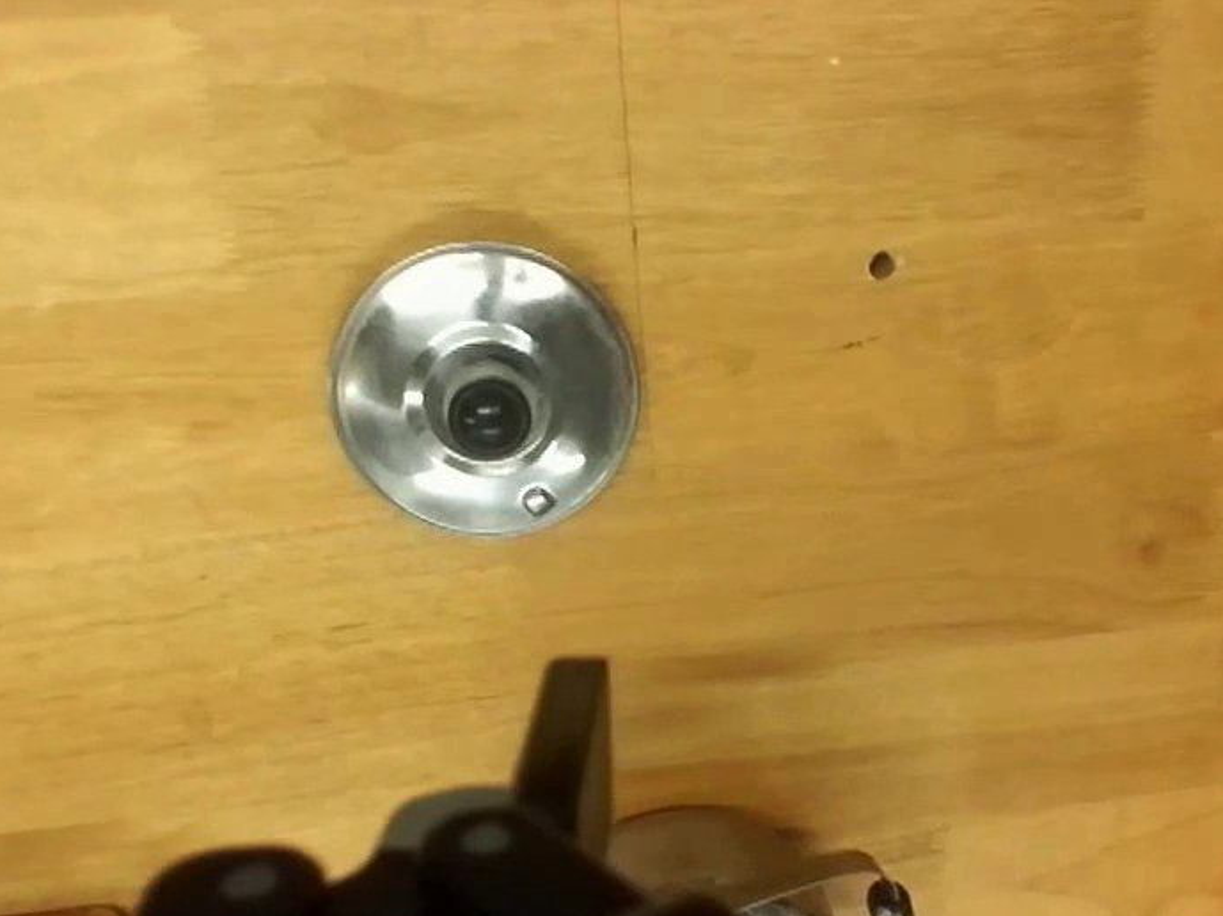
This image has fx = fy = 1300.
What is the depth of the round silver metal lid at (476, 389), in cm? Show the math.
True size: about 9.2 cm
Edges: (331, 389), (636, 389)
Size in pixels = 636 - 331 = 305 px
Depth = focal length * true size / size in pixels = 1300 * 9.2 / 305 = 39.2 cm
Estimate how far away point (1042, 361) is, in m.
0.44
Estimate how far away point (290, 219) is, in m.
0.38
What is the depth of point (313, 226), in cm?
38.5
